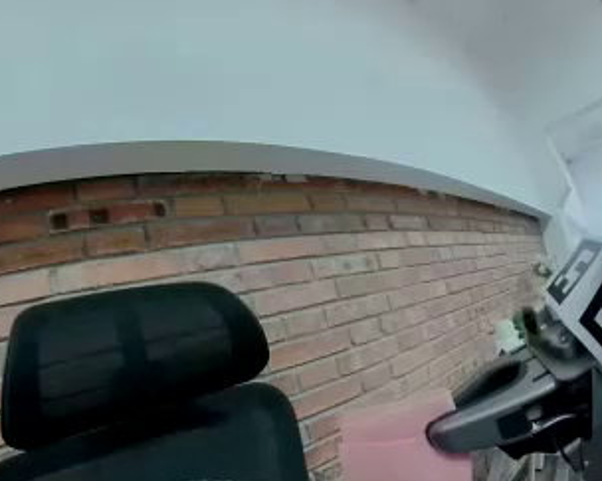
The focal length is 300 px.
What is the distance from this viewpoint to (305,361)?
25.47 inches

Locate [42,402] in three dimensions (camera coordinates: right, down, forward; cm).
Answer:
(-26.6, 15.5, 20.0)

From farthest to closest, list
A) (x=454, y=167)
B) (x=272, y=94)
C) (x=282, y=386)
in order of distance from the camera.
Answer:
(x=454, y=167), (x=272, y=94), (x=282, y=386)

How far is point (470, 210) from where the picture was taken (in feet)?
4.924

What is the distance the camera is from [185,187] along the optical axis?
654 mm

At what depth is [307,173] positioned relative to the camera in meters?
0.814

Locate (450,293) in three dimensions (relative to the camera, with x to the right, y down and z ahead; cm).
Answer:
(55.7, 16.8, 111.3)

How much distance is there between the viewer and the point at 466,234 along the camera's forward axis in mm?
1373

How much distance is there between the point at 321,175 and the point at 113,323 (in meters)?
0.656

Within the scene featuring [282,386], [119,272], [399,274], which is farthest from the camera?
[399,274]

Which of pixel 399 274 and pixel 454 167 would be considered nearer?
pixel 399 274

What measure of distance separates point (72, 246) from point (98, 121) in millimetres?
232

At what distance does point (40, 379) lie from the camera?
208mm

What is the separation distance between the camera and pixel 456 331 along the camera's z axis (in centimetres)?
106.2

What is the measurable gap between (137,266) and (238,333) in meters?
0.265

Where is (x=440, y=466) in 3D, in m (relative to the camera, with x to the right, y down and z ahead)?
(0.118, 0.156, 0.185)

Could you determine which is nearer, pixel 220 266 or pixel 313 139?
pixel 220 266

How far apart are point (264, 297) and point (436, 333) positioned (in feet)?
2.143

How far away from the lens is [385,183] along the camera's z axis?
40.24 inches

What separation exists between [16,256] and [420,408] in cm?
64.2

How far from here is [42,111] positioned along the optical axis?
1.293ft

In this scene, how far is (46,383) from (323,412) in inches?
23.02

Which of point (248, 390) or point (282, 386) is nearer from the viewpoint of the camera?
point (248, 390)
